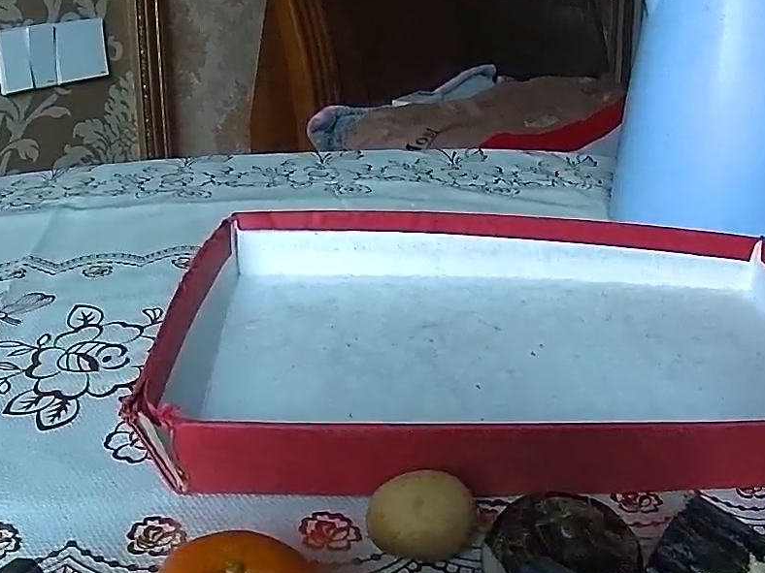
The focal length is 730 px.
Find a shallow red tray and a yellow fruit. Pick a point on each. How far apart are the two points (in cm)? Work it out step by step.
Shallow red tray: at (485, 447), depth ≈ 21.2 cm
Yellow fruit: at (422, 513), depth ≈ 19.4 cm
Offset across the image ≈ 2.8 cm
Depth offset = 21.2 - 19.4 = 1.8 cm
Total distance = √(offset across the image² + depth offset²) = √(2.8² + 1.8²) = 3.3 cm
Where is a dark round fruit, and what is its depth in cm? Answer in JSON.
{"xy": [563, 537], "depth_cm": 18.0}
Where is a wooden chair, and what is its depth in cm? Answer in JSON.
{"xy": [388, 18], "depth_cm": 131.3}
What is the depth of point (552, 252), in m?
0.370
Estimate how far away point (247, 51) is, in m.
1.219
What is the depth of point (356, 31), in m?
1.240
